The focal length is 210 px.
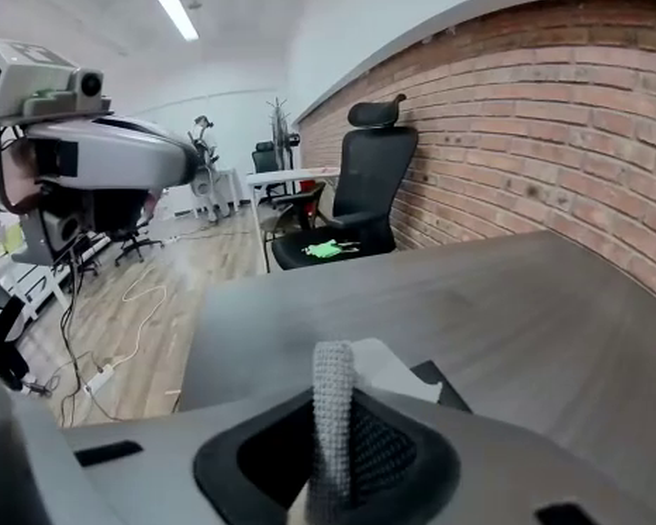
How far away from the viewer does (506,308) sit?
191 mm

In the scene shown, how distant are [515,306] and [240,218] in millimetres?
3675

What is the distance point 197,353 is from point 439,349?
209 millimetres

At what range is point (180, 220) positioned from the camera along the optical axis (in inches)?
145.39

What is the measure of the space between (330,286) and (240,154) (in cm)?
434.5

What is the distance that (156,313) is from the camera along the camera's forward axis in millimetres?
1343

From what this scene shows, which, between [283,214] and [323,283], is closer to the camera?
[323,283]

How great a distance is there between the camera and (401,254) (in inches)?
12.25

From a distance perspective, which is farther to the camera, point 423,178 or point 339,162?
point 339,162

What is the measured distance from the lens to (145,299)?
1500 millimetres

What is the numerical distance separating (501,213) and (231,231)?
2.973 m

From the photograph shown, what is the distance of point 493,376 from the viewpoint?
12.6cm

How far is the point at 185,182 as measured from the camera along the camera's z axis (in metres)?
0.104

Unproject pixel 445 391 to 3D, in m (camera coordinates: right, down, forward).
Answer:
(0.078, 0.084, 0.113)

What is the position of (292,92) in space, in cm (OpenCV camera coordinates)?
(-58.3, -274.8, 293.9)

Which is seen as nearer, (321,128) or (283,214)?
(283,214)

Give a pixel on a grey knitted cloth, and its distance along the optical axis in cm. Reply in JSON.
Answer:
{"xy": [331, 390], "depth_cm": 8.2}

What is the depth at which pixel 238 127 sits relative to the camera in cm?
346.9
